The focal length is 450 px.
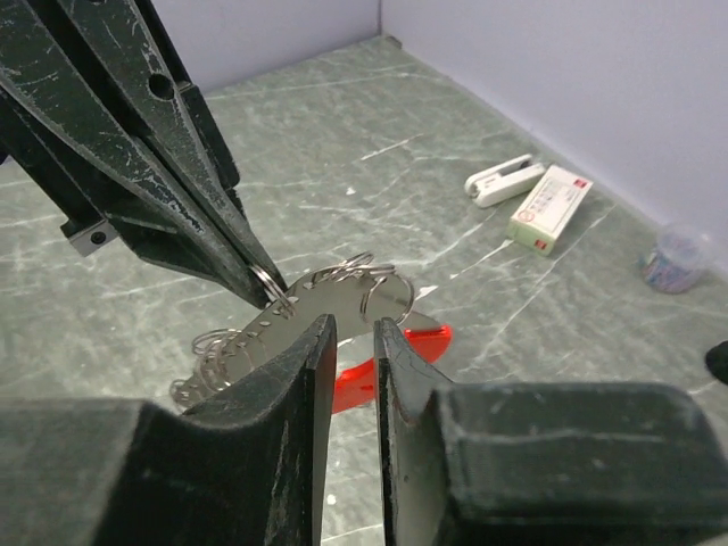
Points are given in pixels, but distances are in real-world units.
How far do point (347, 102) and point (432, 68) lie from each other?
0.178m

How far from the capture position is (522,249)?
527 mm

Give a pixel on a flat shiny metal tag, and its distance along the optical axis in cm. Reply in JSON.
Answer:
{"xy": [330, 298], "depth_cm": 15.9}

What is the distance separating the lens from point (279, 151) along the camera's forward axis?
632 mm

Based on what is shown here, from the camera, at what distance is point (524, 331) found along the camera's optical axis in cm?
46.2

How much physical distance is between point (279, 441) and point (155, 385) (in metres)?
0.425

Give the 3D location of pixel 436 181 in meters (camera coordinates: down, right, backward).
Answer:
(-0.118, 0.085, -0.596)

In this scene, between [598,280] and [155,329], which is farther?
[598,280]

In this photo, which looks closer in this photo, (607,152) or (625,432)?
(625,432)

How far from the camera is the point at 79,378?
0.431 m

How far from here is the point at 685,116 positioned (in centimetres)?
48.6

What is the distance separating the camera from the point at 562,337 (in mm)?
458

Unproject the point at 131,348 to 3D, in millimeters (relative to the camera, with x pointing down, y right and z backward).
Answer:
(80, -244, -449)

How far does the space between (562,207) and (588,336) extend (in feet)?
0.499

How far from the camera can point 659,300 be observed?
484 millimetres

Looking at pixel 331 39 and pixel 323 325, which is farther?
pixel 331 39

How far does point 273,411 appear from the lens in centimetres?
7.0

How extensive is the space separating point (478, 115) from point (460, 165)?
12.5 cm
